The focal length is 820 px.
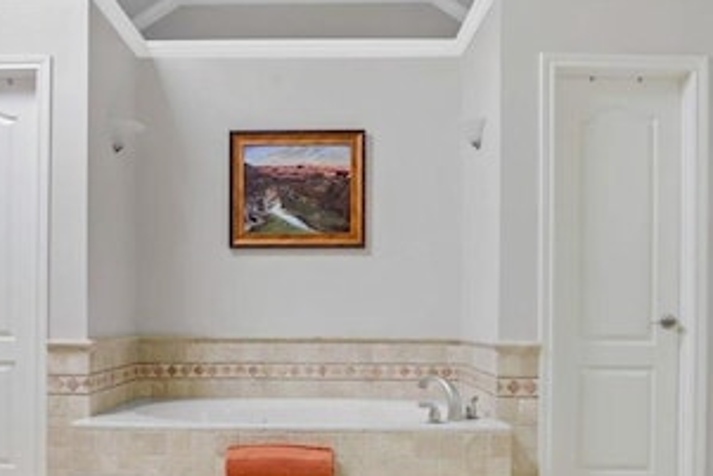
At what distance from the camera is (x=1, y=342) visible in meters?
3.69

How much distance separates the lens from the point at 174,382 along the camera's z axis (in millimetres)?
4411

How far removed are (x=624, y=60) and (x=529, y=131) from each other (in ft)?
1.74

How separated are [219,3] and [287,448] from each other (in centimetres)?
316

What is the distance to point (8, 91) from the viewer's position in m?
3.80

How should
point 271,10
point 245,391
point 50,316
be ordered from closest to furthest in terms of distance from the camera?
point 50,316 < point 245,391 < point 271,10

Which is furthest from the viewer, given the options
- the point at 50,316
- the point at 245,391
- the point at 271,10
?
the point at 271,10

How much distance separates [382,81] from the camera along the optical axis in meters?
4.65

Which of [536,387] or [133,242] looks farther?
[133,242]

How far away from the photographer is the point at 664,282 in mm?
3842

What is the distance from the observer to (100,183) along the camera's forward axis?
12.7 feet

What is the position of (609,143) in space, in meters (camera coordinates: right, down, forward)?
(1.15, -0.42, 3.88)

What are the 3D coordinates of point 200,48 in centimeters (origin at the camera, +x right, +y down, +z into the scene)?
(-87, -104, 459)

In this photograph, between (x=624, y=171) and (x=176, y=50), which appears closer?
(x=624, y=171)

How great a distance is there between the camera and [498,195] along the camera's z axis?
375cm

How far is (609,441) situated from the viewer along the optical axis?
375 centimetres

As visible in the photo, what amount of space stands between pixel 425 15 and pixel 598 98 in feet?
6.08

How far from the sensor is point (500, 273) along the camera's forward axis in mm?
3698

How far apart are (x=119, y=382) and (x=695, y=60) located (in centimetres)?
310

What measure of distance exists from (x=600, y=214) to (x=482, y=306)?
2.27ft

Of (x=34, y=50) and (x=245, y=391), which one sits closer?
(x=34, y=50)

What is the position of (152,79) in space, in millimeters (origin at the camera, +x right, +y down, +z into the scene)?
(-1137, -873, 4586)

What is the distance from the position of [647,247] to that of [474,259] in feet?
2.70
